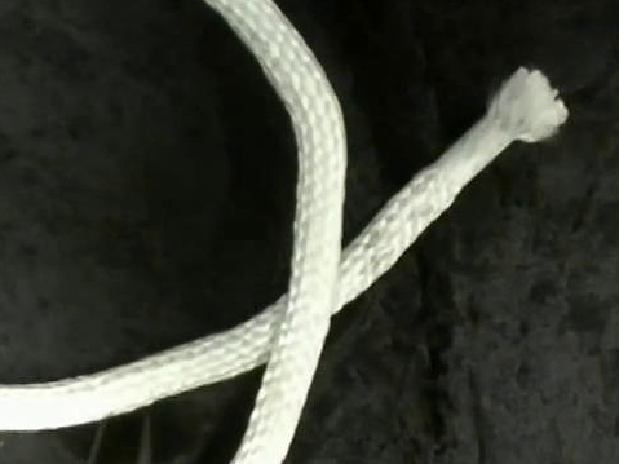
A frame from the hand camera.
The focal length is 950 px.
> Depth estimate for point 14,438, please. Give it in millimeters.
Approx. 286 millimeters
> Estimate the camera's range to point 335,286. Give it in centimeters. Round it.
Approx. 28 centimeters
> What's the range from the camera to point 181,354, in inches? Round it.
Approx. 11 inches
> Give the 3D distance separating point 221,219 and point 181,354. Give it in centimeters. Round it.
Approx. 4 centimeters
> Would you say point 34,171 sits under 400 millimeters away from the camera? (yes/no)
Yes
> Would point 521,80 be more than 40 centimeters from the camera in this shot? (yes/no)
No
